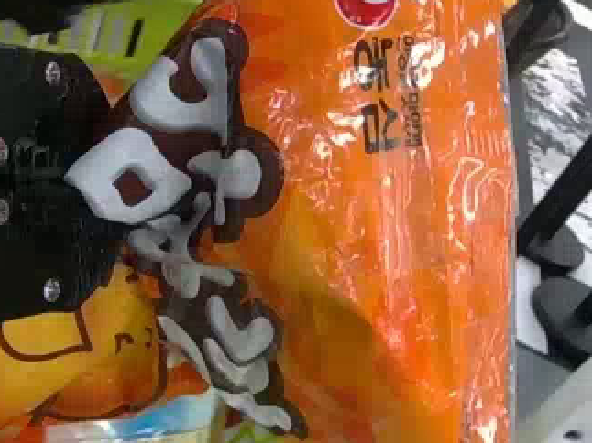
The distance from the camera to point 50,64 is 0.14m.
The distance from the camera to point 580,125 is 3.25m.
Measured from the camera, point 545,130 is 3.05m away.
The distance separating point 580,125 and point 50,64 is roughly 3.43m.
